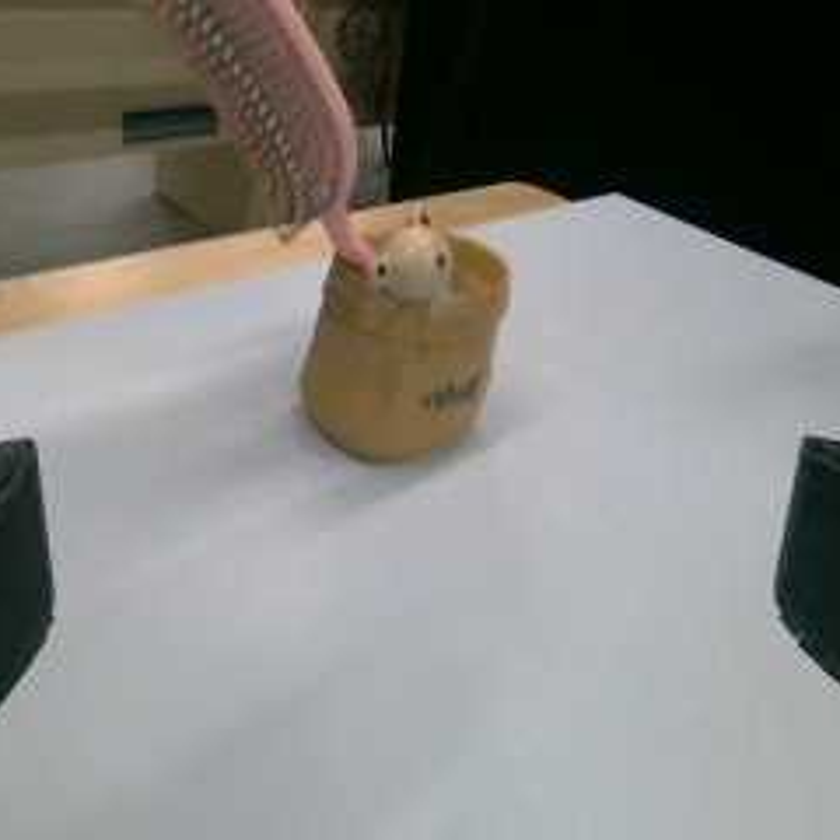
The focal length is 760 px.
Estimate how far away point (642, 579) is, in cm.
29.1
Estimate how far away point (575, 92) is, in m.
1.350
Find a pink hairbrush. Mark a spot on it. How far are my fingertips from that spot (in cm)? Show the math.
Where the fingertips would meet: pixel (398, 470), depth ≈ 11.4 cm
Pink hairbrush: pixel (246, 47), depth ≈ 23.4 cm
Ahead = object depth − fingertip depth = 23.4 − 11.4 = 12.0 cm
Right of the fingertips ≈ -3.6 cm
Down from the fingertips ≈ -12.3 cm
Distance = √(ahead² + right² + down²) = √(12.0² + (-3.6)² + (-12.3)²) = 17.6 cm
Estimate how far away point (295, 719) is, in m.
0.227
